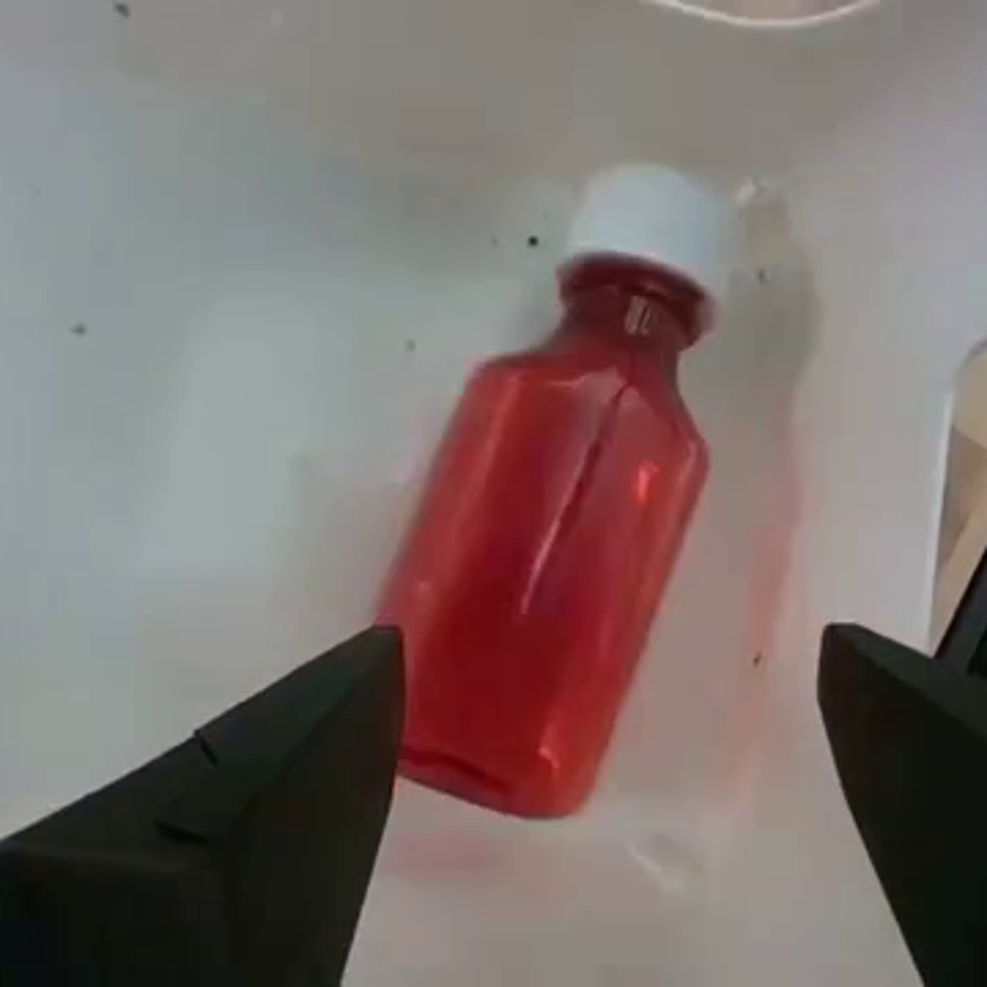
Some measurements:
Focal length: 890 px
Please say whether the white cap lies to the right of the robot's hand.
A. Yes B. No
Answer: A.
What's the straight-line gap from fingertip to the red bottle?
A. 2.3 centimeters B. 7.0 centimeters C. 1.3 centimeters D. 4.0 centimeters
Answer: D.
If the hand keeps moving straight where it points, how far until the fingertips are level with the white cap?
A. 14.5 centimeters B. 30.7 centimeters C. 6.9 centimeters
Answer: C.
